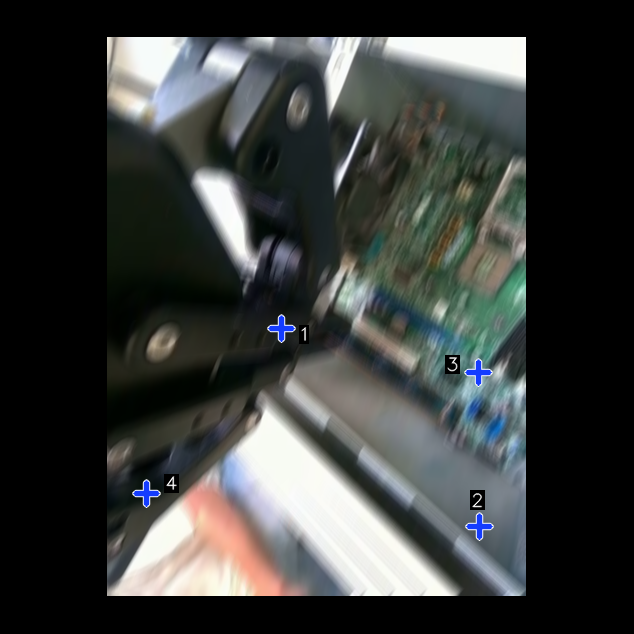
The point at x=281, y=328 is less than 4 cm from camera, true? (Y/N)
N
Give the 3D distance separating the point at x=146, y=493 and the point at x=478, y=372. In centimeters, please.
Around 31.9 cm
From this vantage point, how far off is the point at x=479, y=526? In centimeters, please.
Around 25.7 cm
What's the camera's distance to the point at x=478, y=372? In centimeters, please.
Around 33.4 cm
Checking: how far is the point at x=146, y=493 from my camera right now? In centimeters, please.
Around 8.4 cm
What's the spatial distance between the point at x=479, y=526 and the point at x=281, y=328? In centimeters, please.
Around 25.6 cm
